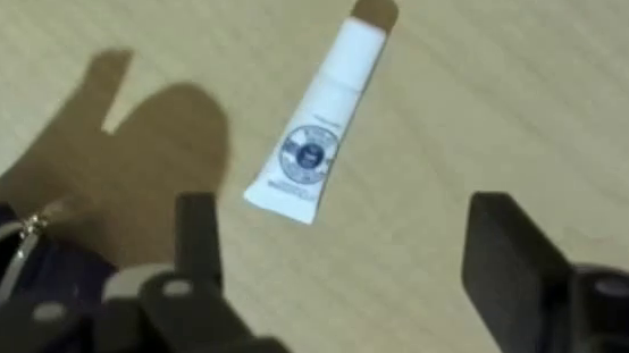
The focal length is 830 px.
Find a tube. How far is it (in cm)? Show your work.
Location: (325, 122)
Opposite edges: (276, 213), (354, 18)
Span in the image = sqrt((354 - 276)**2 + (213 - 18)**2) = 210 px
Physical span ~ 7.0 cm
Depth = focal length * physical span / span in the image = 830 * 7.0 / 210 = 27.7 cm
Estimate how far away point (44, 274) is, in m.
0.240
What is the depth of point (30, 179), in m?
0.290
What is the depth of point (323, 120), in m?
0.276
